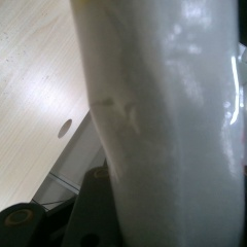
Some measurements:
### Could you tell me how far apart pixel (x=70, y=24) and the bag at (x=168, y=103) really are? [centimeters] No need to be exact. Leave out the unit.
31

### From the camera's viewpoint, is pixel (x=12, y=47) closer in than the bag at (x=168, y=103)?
No.

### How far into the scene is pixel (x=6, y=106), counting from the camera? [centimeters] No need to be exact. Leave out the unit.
29

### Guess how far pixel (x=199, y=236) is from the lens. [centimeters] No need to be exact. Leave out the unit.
6

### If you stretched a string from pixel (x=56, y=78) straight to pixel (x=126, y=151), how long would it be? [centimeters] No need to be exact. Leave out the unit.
34

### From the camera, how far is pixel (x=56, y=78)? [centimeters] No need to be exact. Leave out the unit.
37

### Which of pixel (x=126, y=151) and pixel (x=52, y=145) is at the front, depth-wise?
pixel (x=126, y=151)

